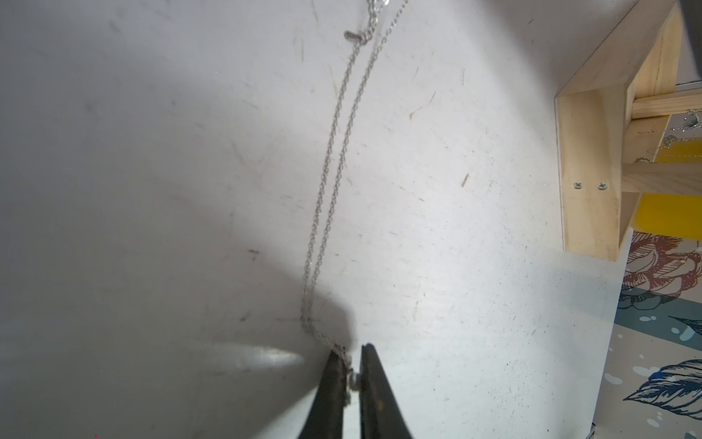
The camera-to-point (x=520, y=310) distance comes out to 20.6 cm.
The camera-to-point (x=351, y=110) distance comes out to 8.6 cm.
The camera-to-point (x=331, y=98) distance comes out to 8.1 cm.
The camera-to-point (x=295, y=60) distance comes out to 7.3 cm.
